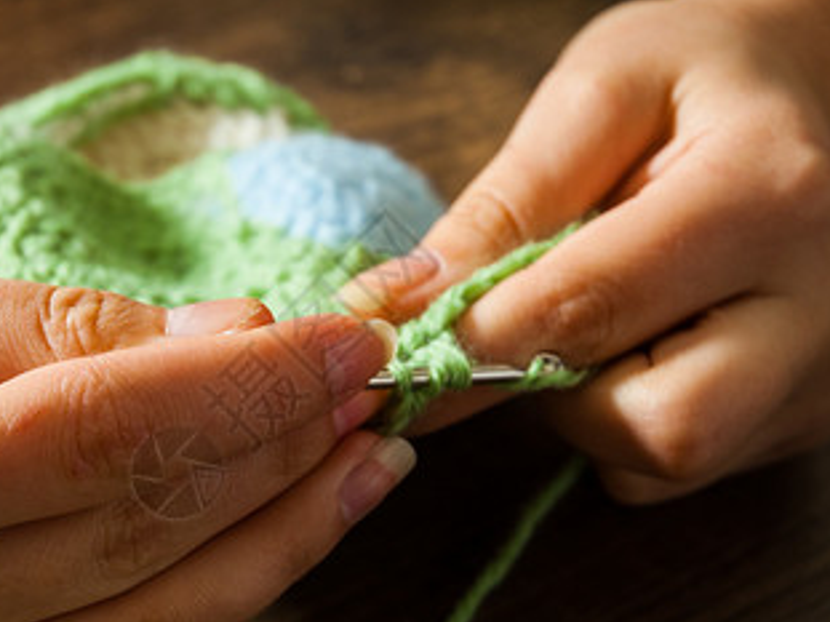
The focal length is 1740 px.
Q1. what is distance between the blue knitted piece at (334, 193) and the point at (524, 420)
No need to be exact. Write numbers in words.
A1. seven centimetres

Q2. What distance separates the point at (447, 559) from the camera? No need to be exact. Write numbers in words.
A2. thirty-seven centimetres

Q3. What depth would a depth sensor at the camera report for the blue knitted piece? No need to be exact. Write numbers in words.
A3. thirty-eight centimetres

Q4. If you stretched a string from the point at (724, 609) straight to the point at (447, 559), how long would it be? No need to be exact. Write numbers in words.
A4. six centimetres

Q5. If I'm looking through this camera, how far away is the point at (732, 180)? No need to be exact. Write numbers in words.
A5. thirty-five centimetres

